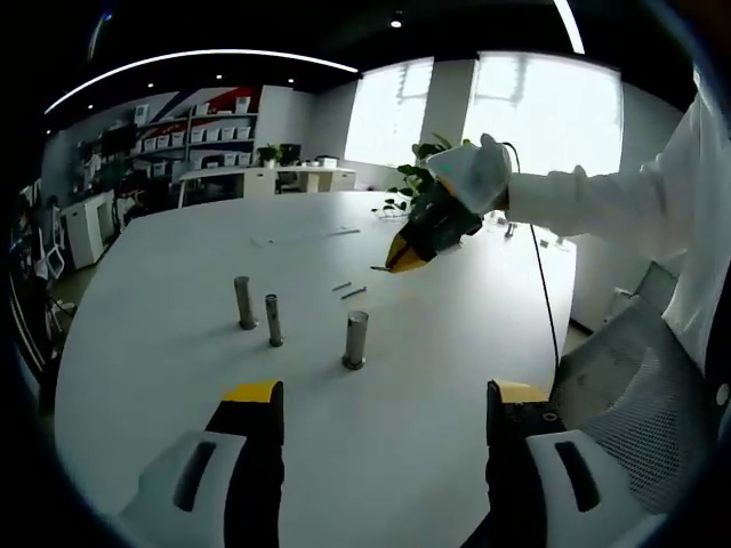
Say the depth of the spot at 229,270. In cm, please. I'd say 37cm.
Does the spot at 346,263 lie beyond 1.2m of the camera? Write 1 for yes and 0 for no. 0
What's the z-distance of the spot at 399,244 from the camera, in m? Close to 0.30m.
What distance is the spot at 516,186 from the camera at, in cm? Looks like 24cm.
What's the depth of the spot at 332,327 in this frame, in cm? The camera is 30cm from the spot at 332,327.
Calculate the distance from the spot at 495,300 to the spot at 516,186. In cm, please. Somewhere around 25cm.
